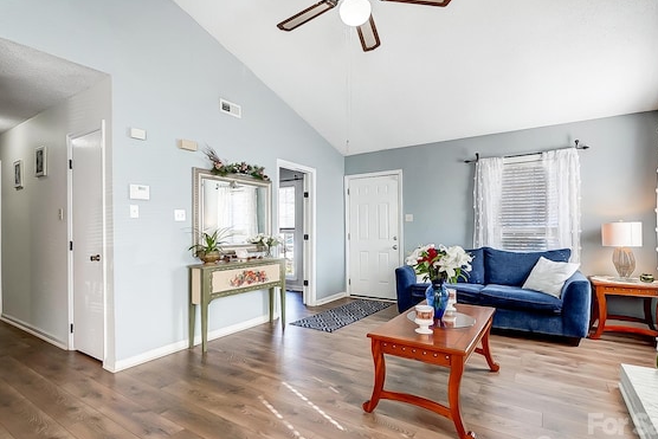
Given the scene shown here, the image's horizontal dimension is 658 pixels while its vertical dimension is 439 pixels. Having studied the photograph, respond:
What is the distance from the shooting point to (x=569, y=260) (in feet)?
12.9

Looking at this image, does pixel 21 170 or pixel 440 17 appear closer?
pixel 440 17

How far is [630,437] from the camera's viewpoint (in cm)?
181

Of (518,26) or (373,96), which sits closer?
(518,26)

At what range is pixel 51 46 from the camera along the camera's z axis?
2.53m

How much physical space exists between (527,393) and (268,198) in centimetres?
323

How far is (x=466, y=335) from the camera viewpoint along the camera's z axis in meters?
2.06

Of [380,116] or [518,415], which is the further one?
[380,116]

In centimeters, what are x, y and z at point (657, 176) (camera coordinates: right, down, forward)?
(348, -45, 364)

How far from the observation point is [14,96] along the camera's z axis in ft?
10.6

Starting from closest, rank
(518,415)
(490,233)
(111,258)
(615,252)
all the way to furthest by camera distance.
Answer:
(518,415) → (111,258) → (615,252) → (490,233)

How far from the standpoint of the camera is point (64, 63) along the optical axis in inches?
105

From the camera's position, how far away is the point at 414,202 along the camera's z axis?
5.20 m

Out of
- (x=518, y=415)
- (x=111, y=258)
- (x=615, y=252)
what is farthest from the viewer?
(x=615, y=252)

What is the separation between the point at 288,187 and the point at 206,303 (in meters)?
3.68

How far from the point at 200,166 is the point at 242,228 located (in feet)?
2.73

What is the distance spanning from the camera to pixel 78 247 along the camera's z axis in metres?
3.17

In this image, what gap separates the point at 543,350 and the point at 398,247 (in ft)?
8.14

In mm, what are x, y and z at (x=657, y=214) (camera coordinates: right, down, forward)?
(3329, -45, 3473)

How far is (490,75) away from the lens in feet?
11.8

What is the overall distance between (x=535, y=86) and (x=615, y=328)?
260 centimetres

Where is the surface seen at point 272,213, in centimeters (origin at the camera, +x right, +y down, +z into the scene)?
(-71, -7, 439)

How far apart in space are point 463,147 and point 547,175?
1.11m
